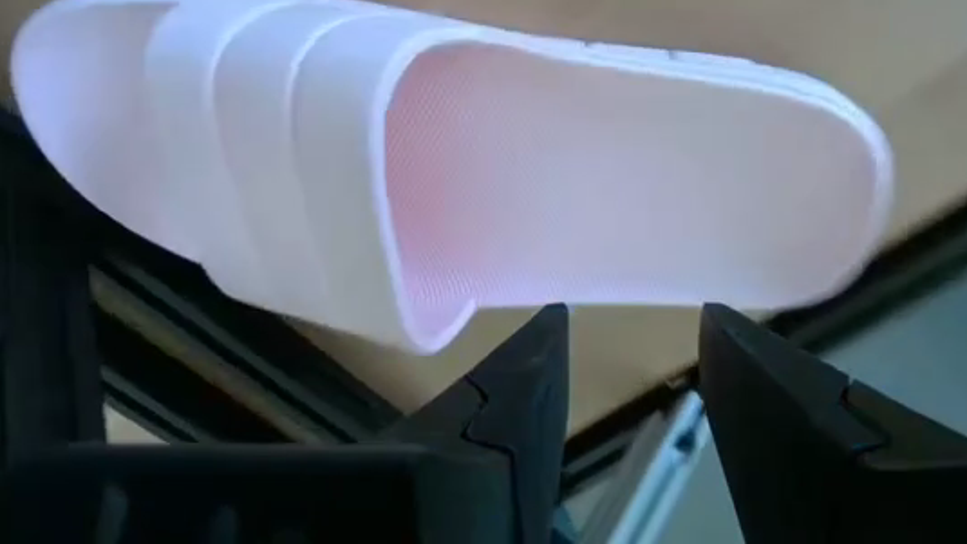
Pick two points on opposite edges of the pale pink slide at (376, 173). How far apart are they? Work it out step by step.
Actual span ≈ 26.2 cm
Edge pixels: (26, 119), (871, 250)
Span in pixels = √((871 − 26)² + (250 − 119)²) = 855 px
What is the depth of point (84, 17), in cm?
16.3
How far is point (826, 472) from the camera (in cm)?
6.2
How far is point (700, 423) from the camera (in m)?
0.249
